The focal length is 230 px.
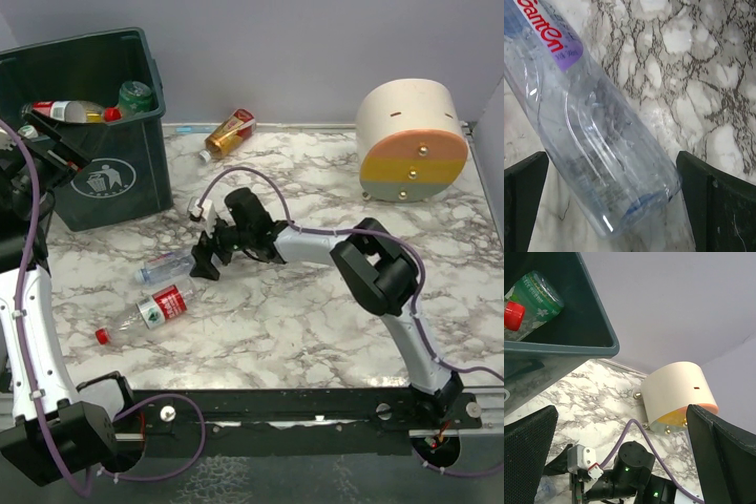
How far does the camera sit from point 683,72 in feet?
0.55

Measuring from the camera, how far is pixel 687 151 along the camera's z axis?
14.0 cm

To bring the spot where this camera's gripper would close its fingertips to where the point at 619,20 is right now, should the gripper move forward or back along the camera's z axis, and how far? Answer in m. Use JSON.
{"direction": "forward", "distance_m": 0.034}

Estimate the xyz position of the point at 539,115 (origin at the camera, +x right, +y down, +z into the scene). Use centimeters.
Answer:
(-4.8, -0.6, 11.8)

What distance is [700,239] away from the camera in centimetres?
10.8

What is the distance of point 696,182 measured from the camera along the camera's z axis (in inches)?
4.40

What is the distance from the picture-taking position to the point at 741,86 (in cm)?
16.0

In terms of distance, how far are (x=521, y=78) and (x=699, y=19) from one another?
13.5cm

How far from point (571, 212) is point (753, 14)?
7.63 inches

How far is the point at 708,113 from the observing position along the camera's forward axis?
15.9cm

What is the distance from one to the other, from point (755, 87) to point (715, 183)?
0.322 ft

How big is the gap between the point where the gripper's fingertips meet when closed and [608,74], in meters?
0.06

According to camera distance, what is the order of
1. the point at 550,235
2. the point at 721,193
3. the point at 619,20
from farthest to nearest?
the point at 619,20, the point at 550,235, the point at 721,193

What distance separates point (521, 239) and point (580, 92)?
0.08 meters

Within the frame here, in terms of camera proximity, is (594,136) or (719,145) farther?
(719,145)

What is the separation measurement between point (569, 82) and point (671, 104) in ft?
0.25

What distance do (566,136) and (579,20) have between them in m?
0.12

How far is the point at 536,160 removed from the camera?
0.13 meters

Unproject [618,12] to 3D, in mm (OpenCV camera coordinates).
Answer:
(-10, -92, 184)

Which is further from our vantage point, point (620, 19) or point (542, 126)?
point (620, 19)

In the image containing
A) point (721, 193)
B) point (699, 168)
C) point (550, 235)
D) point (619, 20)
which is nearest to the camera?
point (721, 193)

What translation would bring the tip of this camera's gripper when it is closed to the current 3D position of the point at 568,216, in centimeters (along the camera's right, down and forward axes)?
(-3.0, 4.4, 0.6)

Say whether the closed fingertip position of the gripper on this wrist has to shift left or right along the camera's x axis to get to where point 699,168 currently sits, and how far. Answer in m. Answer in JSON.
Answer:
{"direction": "right", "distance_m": 0.046}

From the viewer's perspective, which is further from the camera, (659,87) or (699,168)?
(659,87)

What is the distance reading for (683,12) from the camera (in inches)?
6.98

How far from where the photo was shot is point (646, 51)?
0.571ft

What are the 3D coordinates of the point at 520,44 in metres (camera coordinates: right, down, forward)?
(-0.060, -0.044, 0.121)
